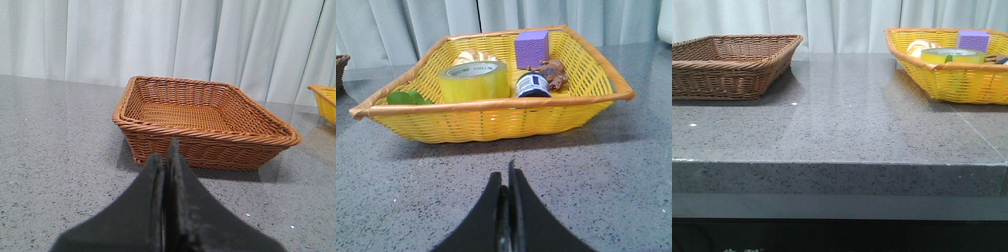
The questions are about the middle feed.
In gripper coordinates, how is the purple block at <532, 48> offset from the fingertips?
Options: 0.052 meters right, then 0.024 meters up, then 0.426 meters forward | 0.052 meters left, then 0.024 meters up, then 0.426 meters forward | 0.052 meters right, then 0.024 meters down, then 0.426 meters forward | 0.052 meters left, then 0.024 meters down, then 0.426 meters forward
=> 0.052 meters right, then 0.024 meters up, then 0.426 meters forward
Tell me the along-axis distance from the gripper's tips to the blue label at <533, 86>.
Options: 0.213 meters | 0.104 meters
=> 0.213 meters
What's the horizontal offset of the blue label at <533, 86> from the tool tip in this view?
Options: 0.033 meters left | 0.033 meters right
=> 0.033 meters right
